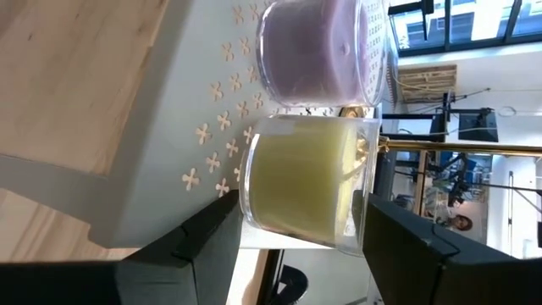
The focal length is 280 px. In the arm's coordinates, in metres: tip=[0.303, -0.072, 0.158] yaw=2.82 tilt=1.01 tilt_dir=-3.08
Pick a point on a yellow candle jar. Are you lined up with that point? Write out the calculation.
Yellow candle jar: at (306, 183)
Where the gripper would land if it went straight down: (99, 171)
Error right in the picture ≈ -0.012 m (measured in the arm's xy plane; from this camera angle, the point appears right of the landing spot)
Error up in the picture ≈ 0.009 m (measured in the arm's xy plane; from this camera angle, the point appears below the landing spot)
Picture right, in the arm's axes = (cos(yaw), sin(yaw)) = (cos(2.82), sin(2.82)) = (-0.949, 0.316)
Picture up, in the arm's axes = (-sin(yaw), cos(yaw)) = (-0.316, -0.949)
Move = error right × picture right + error up × picture up = -0.012 × (-0.949, 0.316) + 0.009 × (-0.316, -0.949) = (0.009, -0.012) m
New position = tip + move = (0.303, -0.072) + (0.009, -0.012) = (0.312, -0.084) m
Length of the move = √(0.009² + (-0.012)²) = 0.015 m
Lined up (within 0.02 m)? 0.015 < 0.02, so yes
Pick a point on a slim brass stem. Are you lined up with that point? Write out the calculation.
Slim brass stem: at (458, 147)
Where the gripper would land if it went straight down: (99, 171)
Error right in the picture ≈ 0.133 m
Error up in the picture ≈ 0.020 m
Picture right, in the arm's axes = (cos(yaw), sin(yaw)) = (cos(2.82), sin(2.82)) = (-0.949, 0.316)
Picture up, in the arm's axes = (-sin(yaw), cos(yaw)) = (-0.316, -0.949)
Move = error right × picture right + error up × picture up = 0.133 × (-0.949, 0.316) + 0.020 × (-0.316, -0.949) = (-0.133, 0.023) m
New position = tip + move = (0.303, -0.072) + (-0.133, 0.023) = (0.170, -0.049) m
Length of the move = √((-0.133)² + 0.023²) = 0.135 m
Lined up (within 0.02 m)? 0.135 ≥ 0.02, so no
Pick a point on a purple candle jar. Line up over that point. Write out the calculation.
Purple candle jar: at (322, 51)
Where the gripper would land if it went straight down: (99, 171)
Error right in the picture ≈ -0.001 m
Error up in the picture ≈ 0.057 m
Picture right, in the arm's axes = (cos(yaw), sin(yaw)) = (cos(2.82), sin(2.82)) = (-0.949, 0.316)
Picture up, in the arm's axes = (-sin(yaw), cos(yaw)) = (-0.316, -0.949)
Move = error right × picture right + error up × picture up = -0.001 × (-0.949, 0.316) + 0.057 × (-0.316, -0.949) = (-0.017, -0.054) m
New position = tip + move = (0.303, -0.072) + (-0.017, -0.054) = (0.286, -0.126) m
Length of the move = √((-0.017)² + (-0.054)²) = 0.057 m
Already lined up (within 0.02 m)? 0.057 ≥ 0.02, so no
